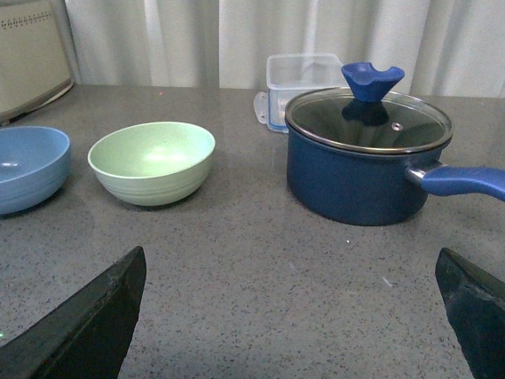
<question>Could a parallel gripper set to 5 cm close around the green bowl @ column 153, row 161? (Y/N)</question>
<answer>N.</answer>
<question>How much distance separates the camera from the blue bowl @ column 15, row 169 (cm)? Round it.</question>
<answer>It's about 42 cm away.</answer>
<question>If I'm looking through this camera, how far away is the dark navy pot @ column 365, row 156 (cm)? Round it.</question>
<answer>Approximately 30 cm.</answer>
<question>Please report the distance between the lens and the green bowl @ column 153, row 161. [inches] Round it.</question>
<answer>It's roughly 17 in from the lens.</answer>
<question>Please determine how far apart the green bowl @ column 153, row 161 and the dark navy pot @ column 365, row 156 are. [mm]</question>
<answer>Somewhere around 252 mm.</answer>
